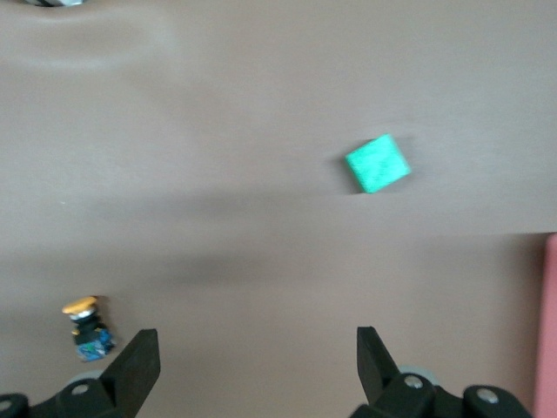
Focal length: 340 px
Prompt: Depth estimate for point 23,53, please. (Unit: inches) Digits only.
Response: 17.2

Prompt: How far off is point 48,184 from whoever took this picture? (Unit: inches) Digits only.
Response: 17.8

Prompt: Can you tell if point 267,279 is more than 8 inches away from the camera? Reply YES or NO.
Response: YES

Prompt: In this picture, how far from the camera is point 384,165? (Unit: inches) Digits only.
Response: 14.1

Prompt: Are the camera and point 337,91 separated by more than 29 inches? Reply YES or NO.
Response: NO

